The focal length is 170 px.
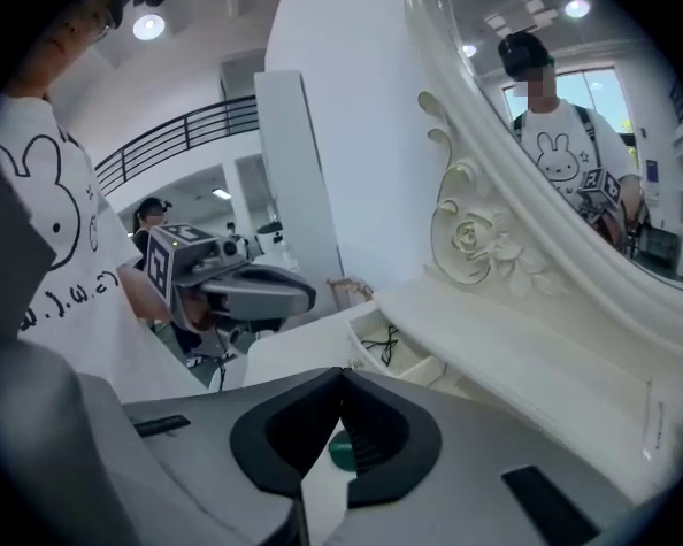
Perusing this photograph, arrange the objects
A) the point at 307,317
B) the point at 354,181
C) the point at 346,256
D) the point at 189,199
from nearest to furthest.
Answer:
the point at 354,181 → the point at 346,256 → the point at 307,317 → the point at 189,199

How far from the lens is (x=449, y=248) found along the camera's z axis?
0.849 ft

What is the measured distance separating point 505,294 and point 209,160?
3788 mm

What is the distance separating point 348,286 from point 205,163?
3.381m

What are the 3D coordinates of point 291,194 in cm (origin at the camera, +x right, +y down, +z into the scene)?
(-25.4, -39.8, 82.6)

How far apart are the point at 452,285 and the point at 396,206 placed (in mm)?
249

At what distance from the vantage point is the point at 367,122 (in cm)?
39.4

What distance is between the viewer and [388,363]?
0.244 meters

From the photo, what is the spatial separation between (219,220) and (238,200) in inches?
49.84

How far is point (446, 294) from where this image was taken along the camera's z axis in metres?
0.261

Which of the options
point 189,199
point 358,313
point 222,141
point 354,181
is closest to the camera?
point 358,313

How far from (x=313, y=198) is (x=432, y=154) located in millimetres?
702

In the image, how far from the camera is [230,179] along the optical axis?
2480 millimetres

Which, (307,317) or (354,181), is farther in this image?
(307,317)

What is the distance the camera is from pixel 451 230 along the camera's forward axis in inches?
9.63

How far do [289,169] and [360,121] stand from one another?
1.624 feet

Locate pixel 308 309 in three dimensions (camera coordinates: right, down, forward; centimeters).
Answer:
(-3.0, 3.4, 15.6)

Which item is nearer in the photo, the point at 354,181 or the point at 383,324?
the point at 383,324

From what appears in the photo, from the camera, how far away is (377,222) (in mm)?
527

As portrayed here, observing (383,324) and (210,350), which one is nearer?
(210,350)

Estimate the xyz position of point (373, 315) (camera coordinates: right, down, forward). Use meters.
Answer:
(0.056, 0.076, 0.301)

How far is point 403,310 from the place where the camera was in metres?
0.248

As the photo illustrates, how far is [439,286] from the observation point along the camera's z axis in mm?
289
